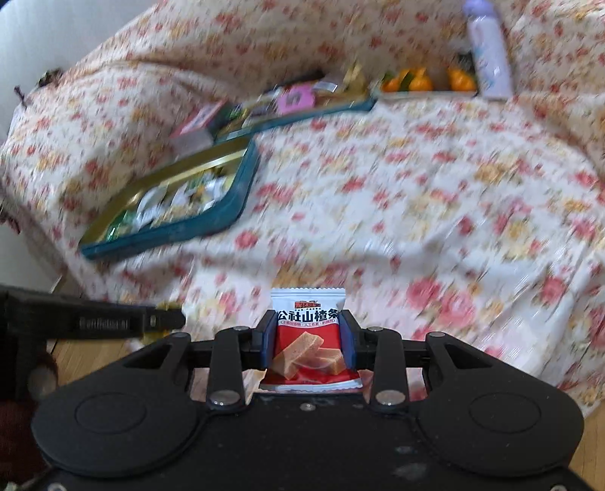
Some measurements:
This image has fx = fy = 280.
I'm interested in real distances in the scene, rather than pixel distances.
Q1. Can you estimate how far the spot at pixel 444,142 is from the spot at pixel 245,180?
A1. 25.0 cm.

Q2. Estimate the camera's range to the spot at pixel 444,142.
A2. 30.4 cm.

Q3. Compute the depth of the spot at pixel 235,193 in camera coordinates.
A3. 30.1 cm.

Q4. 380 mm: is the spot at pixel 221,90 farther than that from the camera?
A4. Yes.

